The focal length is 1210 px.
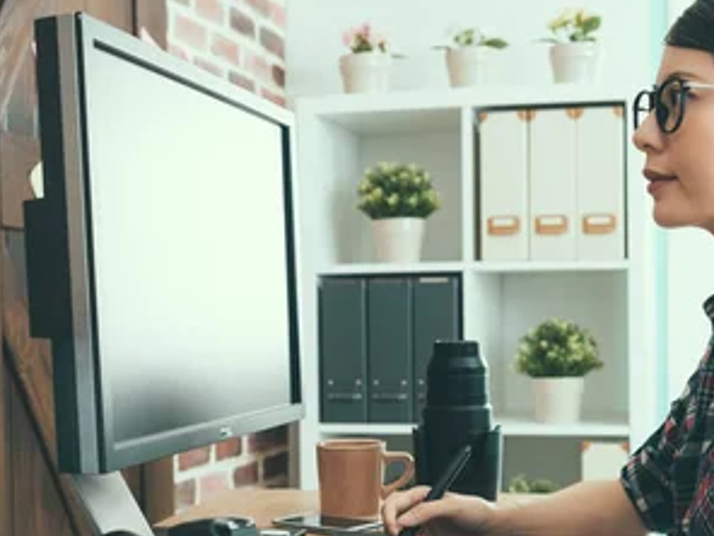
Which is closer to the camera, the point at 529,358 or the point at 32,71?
the point at 32,71

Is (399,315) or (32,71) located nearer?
(32,71)

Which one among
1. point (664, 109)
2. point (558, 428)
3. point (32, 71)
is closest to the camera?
point (664, 109)

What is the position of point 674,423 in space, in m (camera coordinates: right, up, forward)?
(0.37, -0.18, 1.38)

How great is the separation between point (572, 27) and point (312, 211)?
0.75 metres

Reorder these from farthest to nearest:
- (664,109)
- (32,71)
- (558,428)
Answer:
(558,428)
(32,71)
(664,109)

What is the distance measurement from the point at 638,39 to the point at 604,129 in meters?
0.39

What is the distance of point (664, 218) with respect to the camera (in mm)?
1234

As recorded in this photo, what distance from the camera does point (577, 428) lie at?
106 inches

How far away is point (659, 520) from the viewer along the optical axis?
4.58 ft

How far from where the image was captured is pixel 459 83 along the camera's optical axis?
9.51 ft

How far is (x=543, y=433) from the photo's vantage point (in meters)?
2.70

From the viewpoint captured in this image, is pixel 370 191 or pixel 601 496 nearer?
pixel 601 496

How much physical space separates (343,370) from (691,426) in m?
1.53

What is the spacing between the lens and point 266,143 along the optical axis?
1.50 metres

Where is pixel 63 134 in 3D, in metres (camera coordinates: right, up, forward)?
(-0.24, 0.11, 1.00)

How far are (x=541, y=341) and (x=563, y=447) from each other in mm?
357

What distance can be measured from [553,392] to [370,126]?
823mm

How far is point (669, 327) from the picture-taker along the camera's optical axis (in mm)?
3130

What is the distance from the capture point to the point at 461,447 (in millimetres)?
1476

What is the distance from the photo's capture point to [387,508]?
1.36m

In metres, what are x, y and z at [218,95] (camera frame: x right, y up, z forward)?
(-0.15, 0.19, 1.34)

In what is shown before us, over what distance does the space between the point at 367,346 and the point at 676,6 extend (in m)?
1.21
